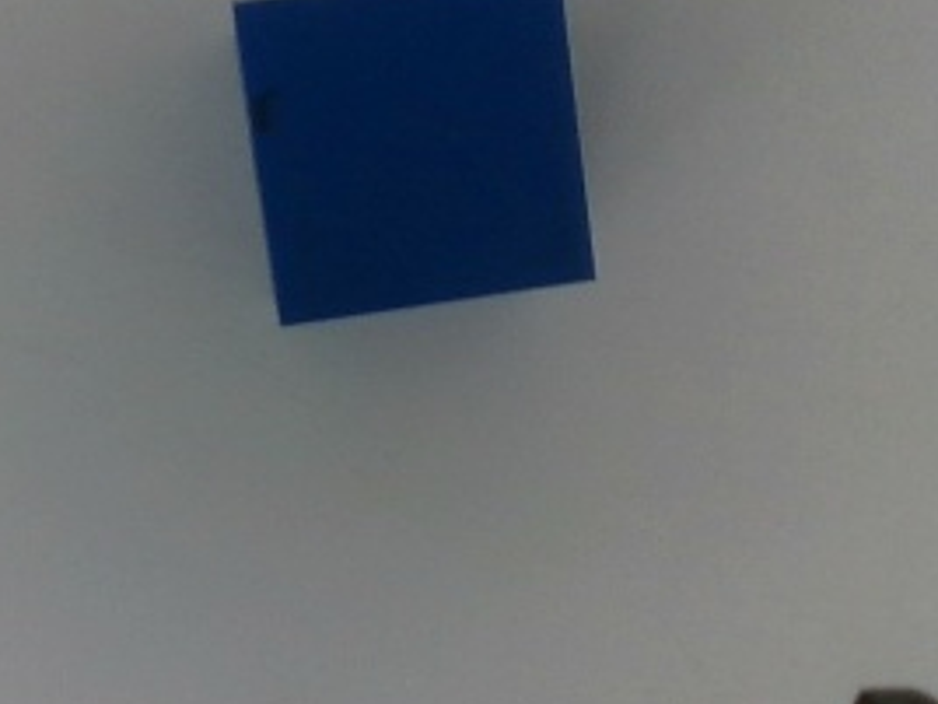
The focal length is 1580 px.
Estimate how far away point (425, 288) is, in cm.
23.7
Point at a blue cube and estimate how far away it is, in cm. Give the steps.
Pixel: (414, 134)
Edges: (257, 164), (576, 117)
Size in the image = sqrt((576 - 257)^2 + (164 - 117)^2) = 322 px
Actual size ≈ 4.8 cm
Distance = focal length * actual size / size in the image = 1580 * 4.8 / 322 = 23.6 cm
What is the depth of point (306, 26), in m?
0.23
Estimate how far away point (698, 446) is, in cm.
29.2
